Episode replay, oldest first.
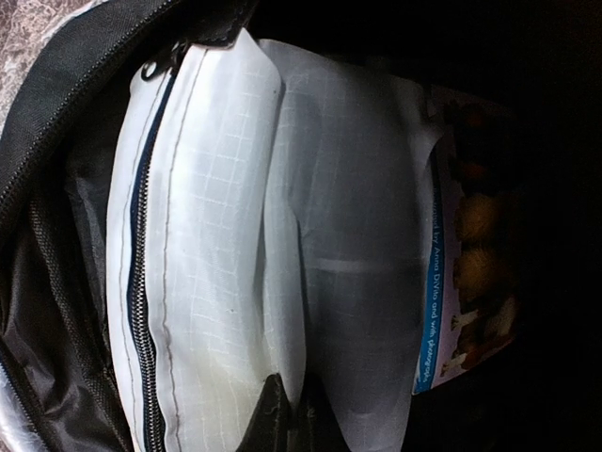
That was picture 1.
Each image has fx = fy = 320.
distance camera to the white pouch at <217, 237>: 8.5 centimeters
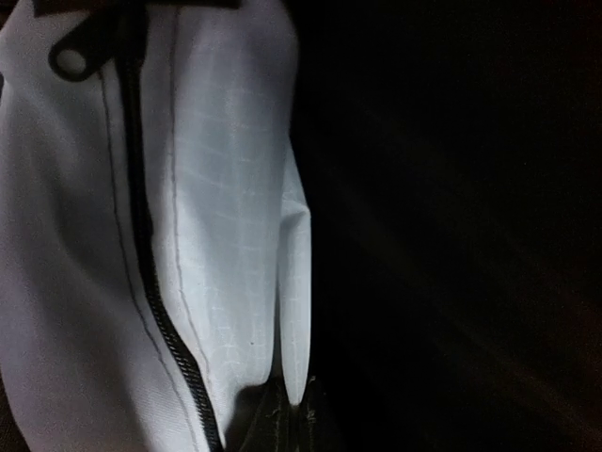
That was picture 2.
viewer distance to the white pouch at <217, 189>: 9.1 centimeters
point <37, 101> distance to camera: 7.8 centimeters
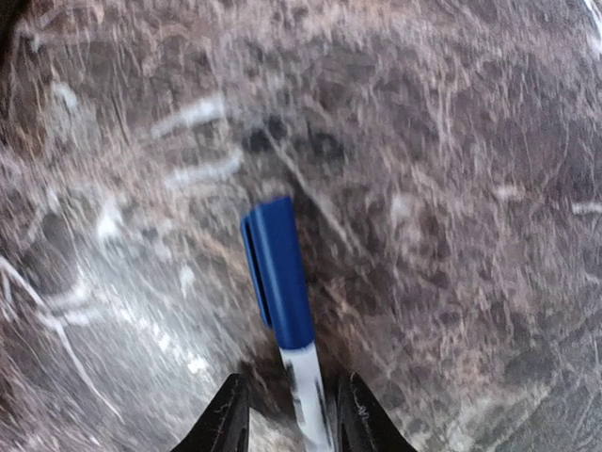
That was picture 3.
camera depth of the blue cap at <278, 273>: 8.0 centimeters
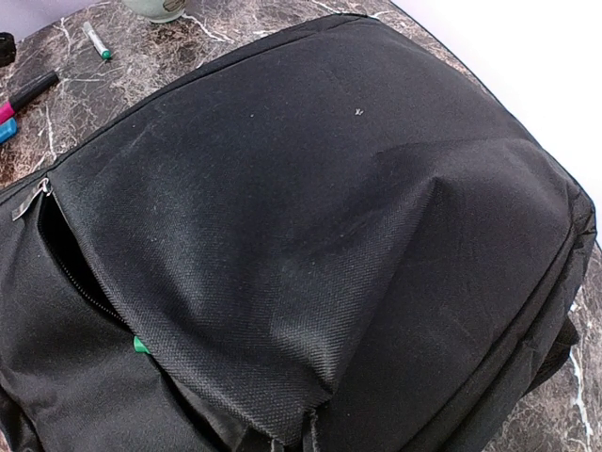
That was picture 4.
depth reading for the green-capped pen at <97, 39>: 34.2 centimeters
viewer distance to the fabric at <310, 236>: 13.5 centimeters
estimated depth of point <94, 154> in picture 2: 8.9 centimeters
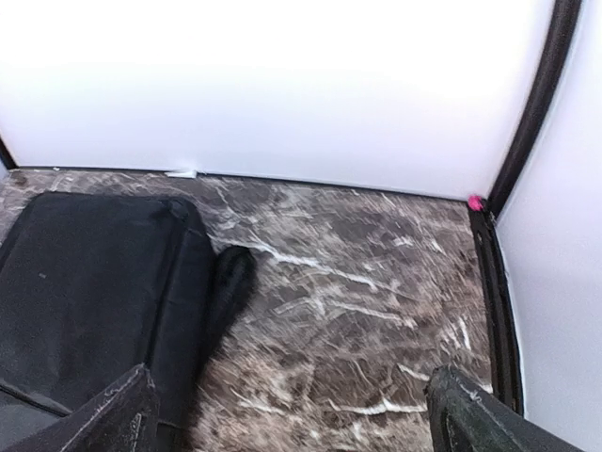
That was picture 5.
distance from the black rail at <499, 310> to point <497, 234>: 16.0 centimeters
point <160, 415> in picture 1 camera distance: 8.7 centimeters
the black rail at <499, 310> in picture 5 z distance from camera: 35.7 centimeters
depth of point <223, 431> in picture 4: 13.0 centimeters
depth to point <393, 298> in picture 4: 12.5 centimeters
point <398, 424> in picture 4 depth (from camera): 10.3 centimeters
